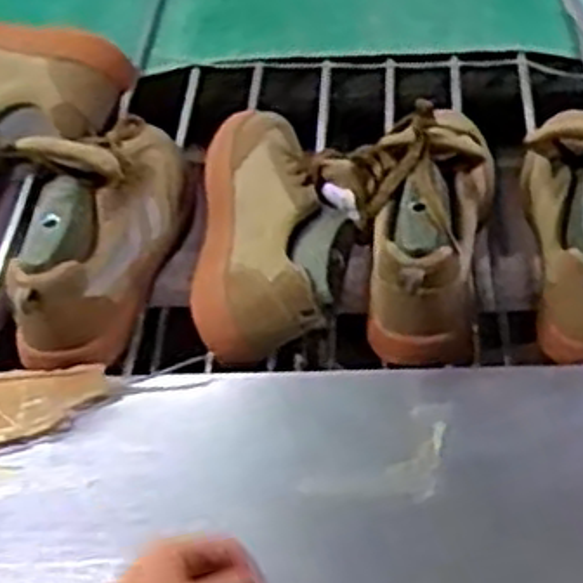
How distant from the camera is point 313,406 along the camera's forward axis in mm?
802

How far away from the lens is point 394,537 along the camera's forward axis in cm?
71.2

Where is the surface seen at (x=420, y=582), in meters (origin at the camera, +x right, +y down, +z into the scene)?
(0.082, 0.184, 0.680)

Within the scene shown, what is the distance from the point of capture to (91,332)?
86.9 cm

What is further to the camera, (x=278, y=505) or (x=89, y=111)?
(x=89, y=111)

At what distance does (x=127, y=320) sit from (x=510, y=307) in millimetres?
715

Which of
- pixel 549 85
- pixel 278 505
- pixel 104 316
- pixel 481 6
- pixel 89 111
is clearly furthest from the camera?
pixel 549 85

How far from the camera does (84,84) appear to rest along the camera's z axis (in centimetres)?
117.0

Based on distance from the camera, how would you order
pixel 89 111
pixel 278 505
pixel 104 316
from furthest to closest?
1. pixel 89 111
2. pixel 104 316
3. pixel 278 505

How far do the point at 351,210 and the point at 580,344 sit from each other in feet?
0.76

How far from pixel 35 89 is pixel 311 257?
0.41 m

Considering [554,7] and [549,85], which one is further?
[549,85]

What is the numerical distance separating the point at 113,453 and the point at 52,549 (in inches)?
3.33

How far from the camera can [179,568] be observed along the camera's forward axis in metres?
0.61

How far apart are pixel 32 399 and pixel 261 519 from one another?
21.7 centimetres

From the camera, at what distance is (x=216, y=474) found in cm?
76.2

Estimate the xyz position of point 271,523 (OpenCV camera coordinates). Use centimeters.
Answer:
(-1.3, 15.6, 72.9)

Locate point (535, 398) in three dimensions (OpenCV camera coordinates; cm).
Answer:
(17.6, 7.7, 77.6)

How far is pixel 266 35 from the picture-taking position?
1.26 meters

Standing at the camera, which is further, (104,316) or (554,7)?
(554,7)

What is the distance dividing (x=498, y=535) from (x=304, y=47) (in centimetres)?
73.1

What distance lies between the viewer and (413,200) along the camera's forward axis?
83.8 centimetres

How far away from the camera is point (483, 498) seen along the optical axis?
0.72 m
